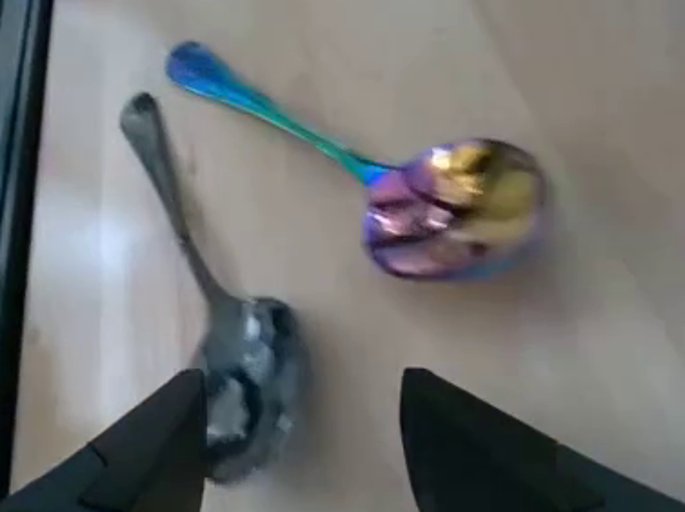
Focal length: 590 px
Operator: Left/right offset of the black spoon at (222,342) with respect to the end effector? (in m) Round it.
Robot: 0.02 meters to the left
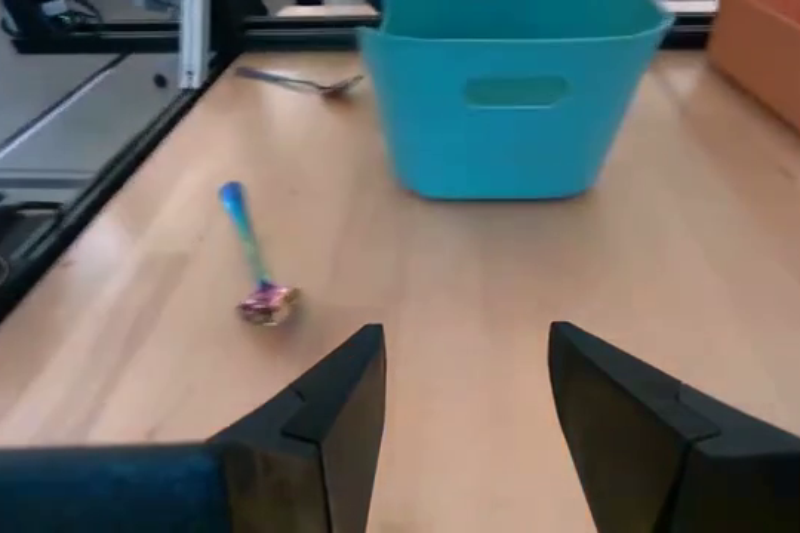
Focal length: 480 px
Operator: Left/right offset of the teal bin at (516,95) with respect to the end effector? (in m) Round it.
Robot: 0.05 meters to the right
